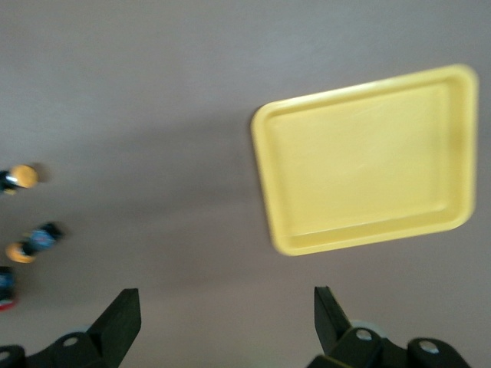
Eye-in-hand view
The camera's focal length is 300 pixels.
<question>Sideways adjustment for the yellow tray located at x=369, y=162 in cm?</question>
<answer>Right by 21.8 cm</answer>
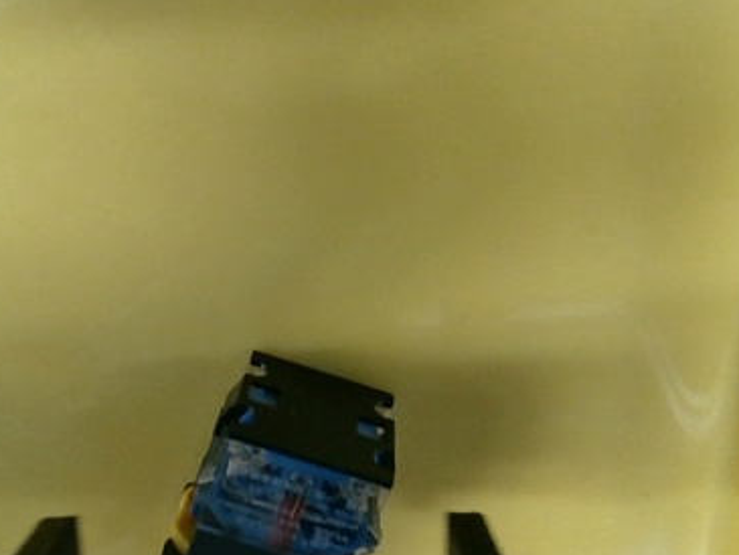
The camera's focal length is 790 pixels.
<question>Sideways adjustment for the yellow tray located at x=505, y=96 in cm?</question>
<answer>Right by 4.4 cm</answer>
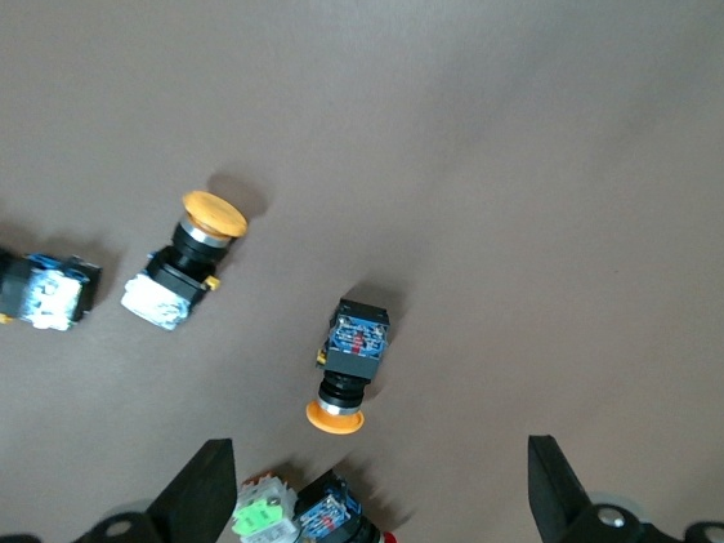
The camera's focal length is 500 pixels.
<question>Sideways adjustment for the yellow button located at x=213, y=214 in cm?</question>
<answer>Left by 10.0 cm</answer>
